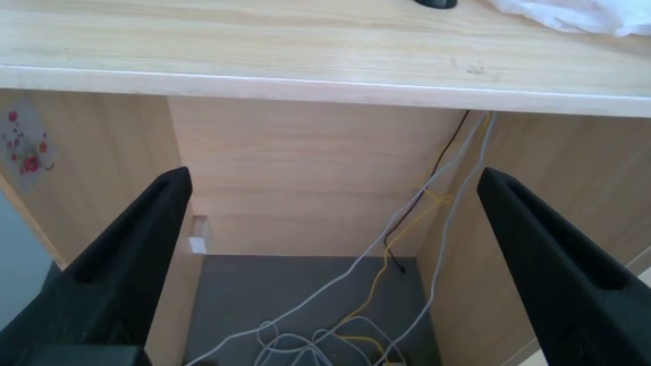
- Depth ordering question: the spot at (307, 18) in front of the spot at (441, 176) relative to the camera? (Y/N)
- Y
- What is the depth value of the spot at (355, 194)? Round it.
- ~103 cm
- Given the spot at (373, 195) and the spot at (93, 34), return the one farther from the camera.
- the spot at (373, 195)
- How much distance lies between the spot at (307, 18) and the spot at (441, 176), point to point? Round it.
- ~74 cm
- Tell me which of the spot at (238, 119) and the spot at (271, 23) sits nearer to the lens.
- the spot at (271, 23)
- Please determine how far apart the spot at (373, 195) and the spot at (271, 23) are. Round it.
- ~75 cm
